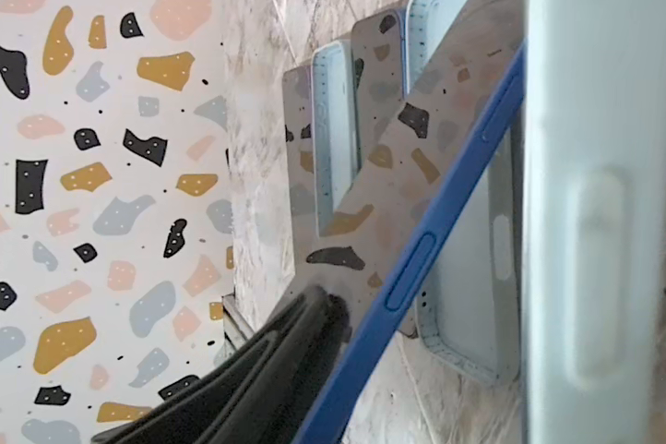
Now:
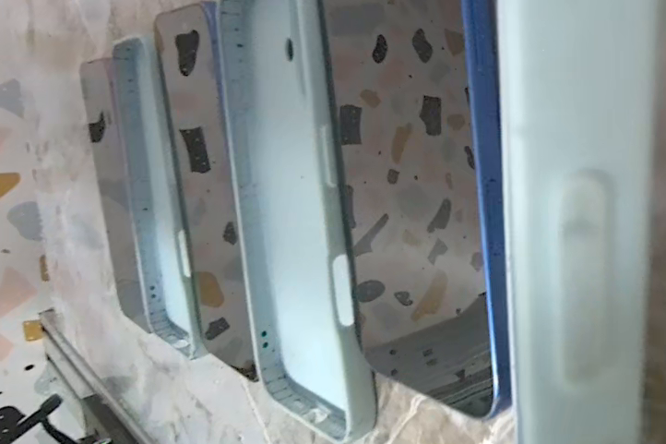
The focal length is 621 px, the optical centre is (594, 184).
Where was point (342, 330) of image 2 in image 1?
[498, 284]
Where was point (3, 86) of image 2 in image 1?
[212, 101]
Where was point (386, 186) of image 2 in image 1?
hidden
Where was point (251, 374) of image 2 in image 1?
[410, 332]
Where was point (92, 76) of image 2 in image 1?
[292, 82]
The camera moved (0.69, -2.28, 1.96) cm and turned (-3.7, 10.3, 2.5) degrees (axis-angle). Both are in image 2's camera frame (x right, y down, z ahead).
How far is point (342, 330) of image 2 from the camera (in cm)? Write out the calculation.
In image 1: (498, 284)
Lens distortion: small, but non-square pixels can throw off triangulation
Estimated depth ≈ 20.8 cm
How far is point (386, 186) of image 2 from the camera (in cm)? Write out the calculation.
In image 1: hidden, so can't triangulate
Estimated depth ≈ 19.0 cm
